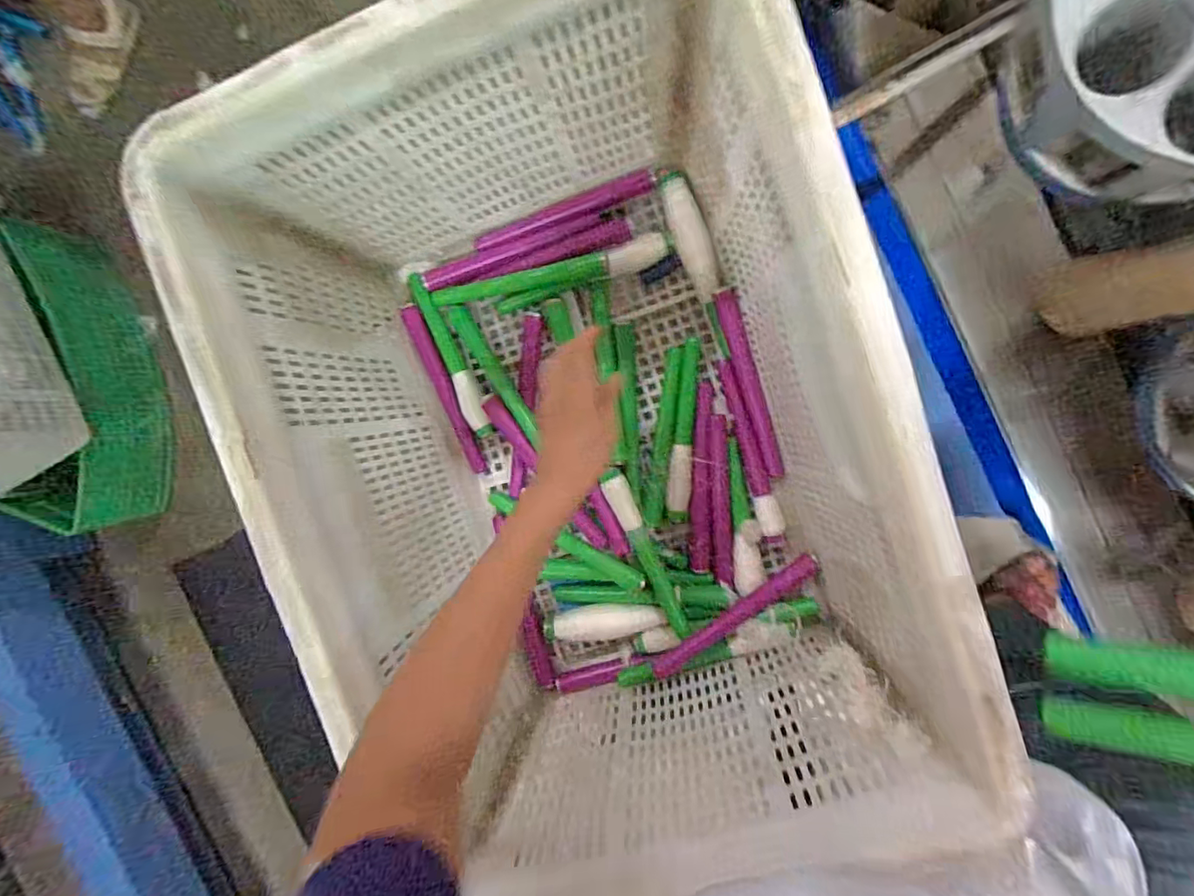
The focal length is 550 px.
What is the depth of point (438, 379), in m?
0.60
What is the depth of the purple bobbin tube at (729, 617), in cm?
57.3
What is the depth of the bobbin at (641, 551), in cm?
59.4
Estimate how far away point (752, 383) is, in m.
0.57
